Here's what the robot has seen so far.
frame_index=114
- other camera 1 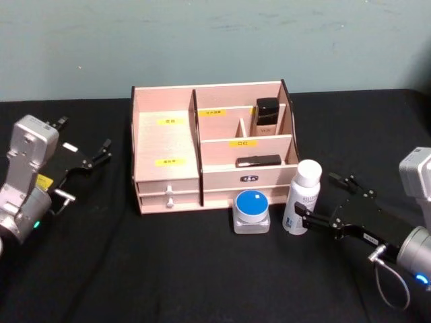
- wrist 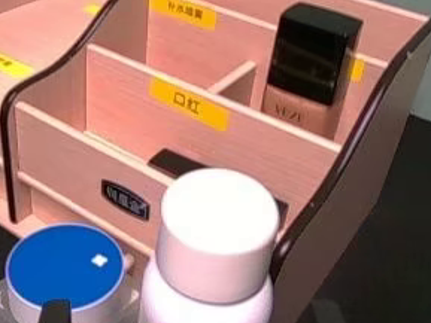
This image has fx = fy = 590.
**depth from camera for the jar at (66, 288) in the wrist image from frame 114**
Approximately 26 cm

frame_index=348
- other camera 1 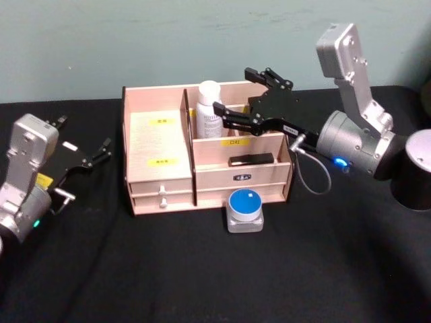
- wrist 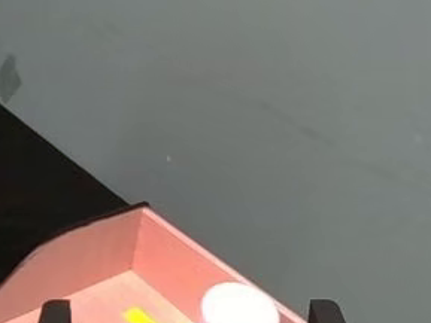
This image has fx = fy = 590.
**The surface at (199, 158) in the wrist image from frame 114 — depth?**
Approximately 33 cm

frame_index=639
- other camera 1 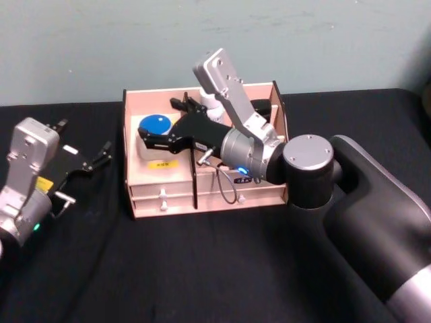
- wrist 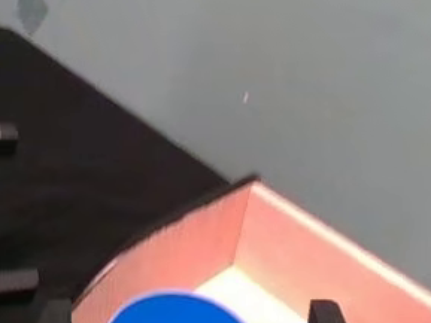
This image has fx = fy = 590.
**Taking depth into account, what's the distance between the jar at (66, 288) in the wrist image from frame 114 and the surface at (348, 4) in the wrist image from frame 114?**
Approximately 23 cm

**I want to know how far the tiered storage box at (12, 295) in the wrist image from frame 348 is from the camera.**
Approximately 36 cm

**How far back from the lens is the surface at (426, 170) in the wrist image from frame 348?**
Approximately 45 cm

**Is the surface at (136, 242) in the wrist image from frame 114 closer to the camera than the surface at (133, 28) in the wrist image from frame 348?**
Yes

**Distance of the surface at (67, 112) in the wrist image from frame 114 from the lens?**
Approximately 35 cm

